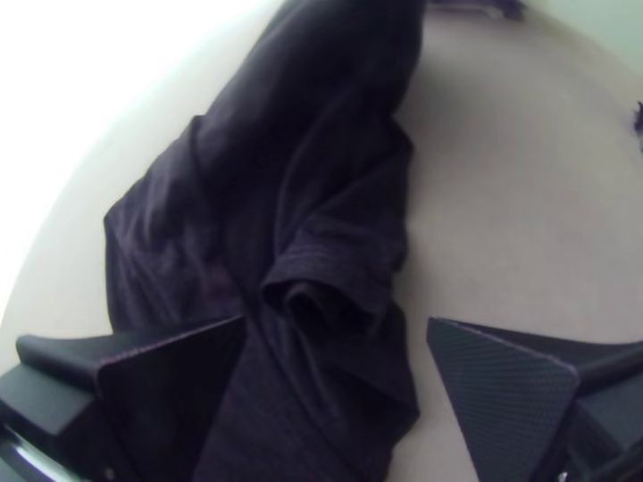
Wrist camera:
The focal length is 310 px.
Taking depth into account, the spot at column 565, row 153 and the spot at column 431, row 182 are 17 cm apart.
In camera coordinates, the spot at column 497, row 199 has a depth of 23 cm.
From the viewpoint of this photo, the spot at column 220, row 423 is 19 cm away.
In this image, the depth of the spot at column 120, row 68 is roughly 39 cm.
